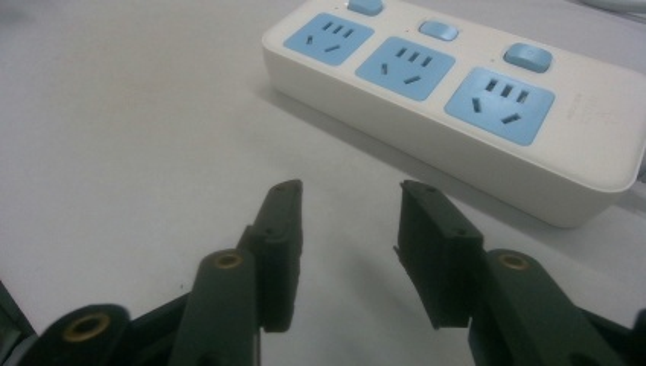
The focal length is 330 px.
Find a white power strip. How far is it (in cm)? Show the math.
Pixel: (517, 113)
Opposite edges: (264, 46), (638, 162)
Apparent size = √((638 − 264)² + (162 − 46)²) = 392 px
True size ≈ 15.8 cm
Depth = focal length × true size / apparent size = 330 × 15.8 / 392 = 13.3 cm
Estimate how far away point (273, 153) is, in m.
0.16
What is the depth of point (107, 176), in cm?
16.2
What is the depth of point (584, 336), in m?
0.05
